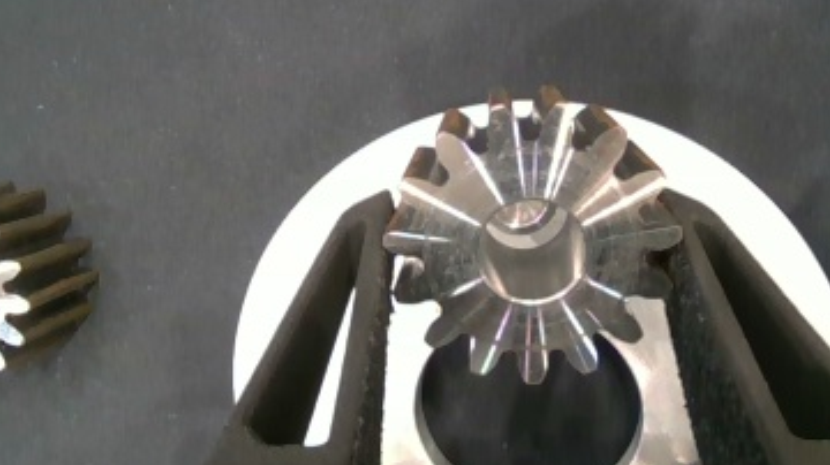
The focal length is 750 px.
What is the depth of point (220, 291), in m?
0.18
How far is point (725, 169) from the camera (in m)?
0.15
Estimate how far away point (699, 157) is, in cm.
14.9
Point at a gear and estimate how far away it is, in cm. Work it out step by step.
Position in the image: (526, 226)
Edges: (470, 337), (608, 116)
Size in the image = sqrt((608 - 470)^2 + (337 - 116)^2) = 261 px
Real size: about 3.8 cm
Depth = focal length * real size / size in the image = 750 * 3.8 / 261 = 10.9 cm
